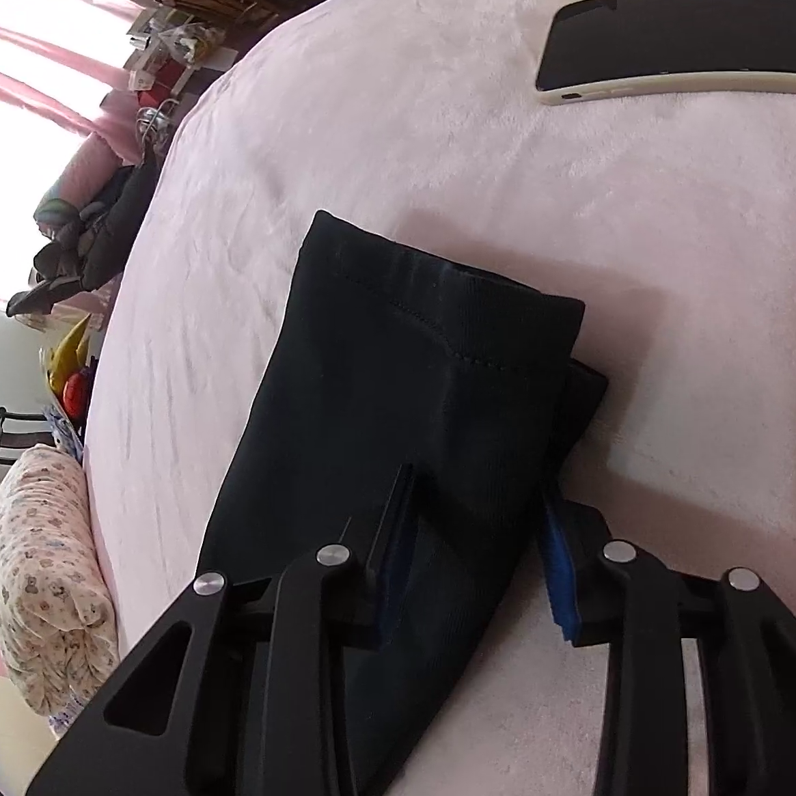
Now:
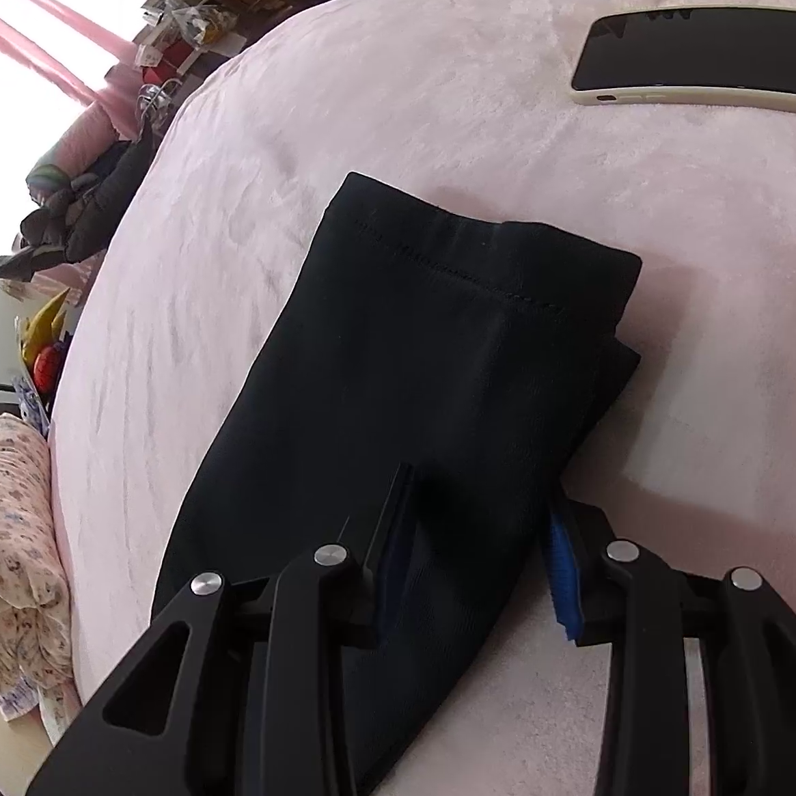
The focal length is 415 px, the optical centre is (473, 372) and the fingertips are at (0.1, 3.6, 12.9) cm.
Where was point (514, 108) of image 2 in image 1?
[481, 117]
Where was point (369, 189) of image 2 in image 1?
[334, 228]
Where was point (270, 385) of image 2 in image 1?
[273, 415]
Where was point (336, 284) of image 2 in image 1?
[314, 324]
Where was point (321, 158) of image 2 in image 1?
[307, 180]
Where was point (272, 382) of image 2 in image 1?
[273, 412]
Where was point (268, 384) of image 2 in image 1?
[271, 414]
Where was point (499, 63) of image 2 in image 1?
[466, 69]
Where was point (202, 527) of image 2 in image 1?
[226, 546]
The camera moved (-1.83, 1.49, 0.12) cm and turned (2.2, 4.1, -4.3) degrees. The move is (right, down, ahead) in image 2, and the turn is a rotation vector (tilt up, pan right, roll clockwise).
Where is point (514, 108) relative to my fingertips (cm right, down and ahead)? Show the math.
In image 1: (481, 117)
Lens distortion: too large to triangulate
Depth ≈ 15.6 cm
Right of the camera ≈ 1.8 cm
Down from the camera ≈ -11.6 cm
Offset = (right, down, depth) − fingertips = (1.8, -11.6, 15.6) − (0.1, 3.6, 12.9) = (1.7, -15.2, 2.7) cm
Between the fingers? no
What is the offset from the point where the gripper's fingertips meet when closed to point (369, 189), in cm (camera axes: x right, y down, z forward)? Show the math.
In image 1: (334, 228)
Lens distortion: large, but it mostly cancels out here
Corrected for the turn = (334, 228) rotated by (-2.2, -4.1, 4.3) degrees = (313, 231)
Shift in x = 313 − 369 = -56 px
Pixels from centre = 313 − 473 = -160 px
Depth = (focal length × move right − pixels from centre × move ahead) ÷ shift = (415 × (-1.83) − (-160) × 0.12) ÷ (-56) = (-759.45 − (-19.2)) ÷ (-56) = -740.25 ÷ (-56) = 13.2 cm
Right of the camera ≈ -3.6 cm
Down from the camera ≈ -6.4 cm
Offset = (right, down, depth) − fingertips = (-3.6, -6.4, 13.2) − (0.1, 3.6, 12.9) = (-3.7, -10.0, 0.3) cm
Between the fingers? no
